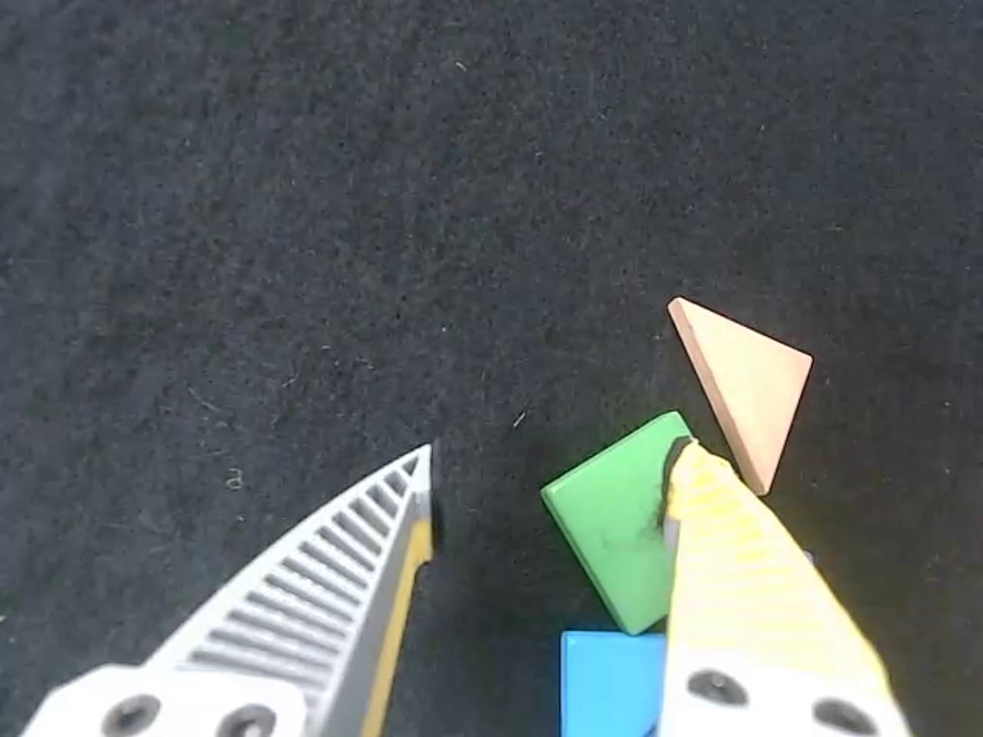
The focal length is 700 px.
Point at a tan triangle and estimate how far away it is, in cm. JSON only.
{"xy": [748, 386], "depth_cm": 16.4}
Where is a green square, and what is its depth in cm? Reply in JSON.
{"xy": [607, 530], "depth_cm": 14.4}
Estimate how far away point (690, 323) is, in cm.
16.6
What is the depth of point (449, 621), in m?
0.150
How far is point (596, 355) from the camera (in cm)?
16.5
